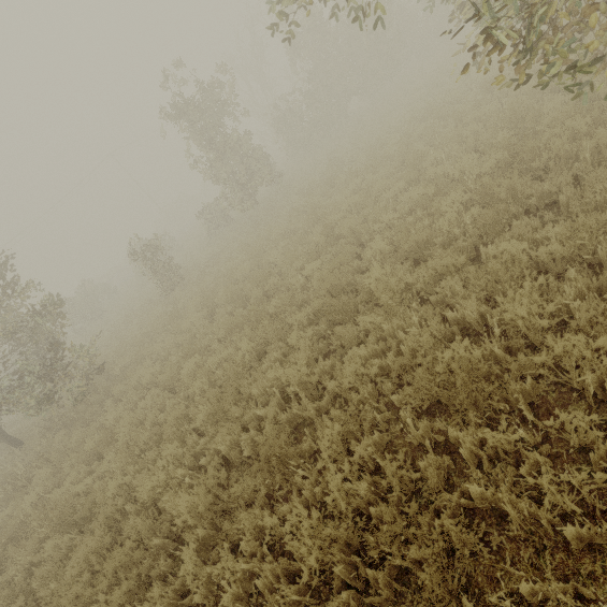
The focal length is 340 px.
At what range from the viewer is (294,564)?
3531 mm

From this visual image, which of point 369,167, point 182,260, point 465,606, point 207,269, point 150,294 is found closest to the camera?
point 465,606

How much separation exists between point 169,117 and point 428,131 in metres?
10.6

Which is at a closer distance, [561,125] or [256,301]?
[561,125]

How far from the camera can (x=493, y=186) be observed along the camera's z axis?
6.14 meters

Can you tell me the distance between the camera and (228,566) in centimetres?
398

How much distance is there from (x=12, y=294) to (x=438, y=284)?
507 inches

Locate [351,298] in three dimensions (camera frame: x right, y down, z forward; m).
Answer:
(0.92, -0.10, 6.61)

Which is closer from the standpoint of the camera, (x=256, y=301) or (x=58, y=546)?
(x=58, y=546)

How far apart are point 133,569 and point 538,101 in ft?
41.1

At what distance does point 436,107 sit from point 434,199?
636 cm

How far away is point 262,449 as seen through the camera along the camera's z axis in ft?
14.5

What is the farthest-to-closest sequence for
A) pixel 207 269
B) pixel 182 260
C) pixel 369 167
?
pixel 182 260 → pixel 207 269 → pixel 369 167

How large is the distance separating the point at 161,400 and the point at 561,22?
10012 millimetres

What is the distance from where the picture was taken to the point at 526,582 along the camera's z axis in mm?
2662

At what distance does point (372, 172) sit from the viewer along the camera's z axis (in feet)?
37.9

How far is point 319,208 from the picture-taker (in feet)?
41.3

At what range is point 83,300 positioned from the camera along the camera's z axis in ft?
81.5

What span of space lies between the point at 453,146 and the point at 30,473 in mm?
14486

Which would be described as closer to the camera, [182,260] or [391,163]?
[391,163]

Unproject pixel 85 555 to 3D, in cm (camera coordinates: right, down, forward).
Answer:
(-335, 387, 517)

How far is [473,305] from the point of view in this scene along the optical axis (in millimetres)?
4493

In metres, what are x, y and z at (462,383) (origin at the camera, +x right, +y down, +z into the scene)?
(1.64, 0.82, 3.59)
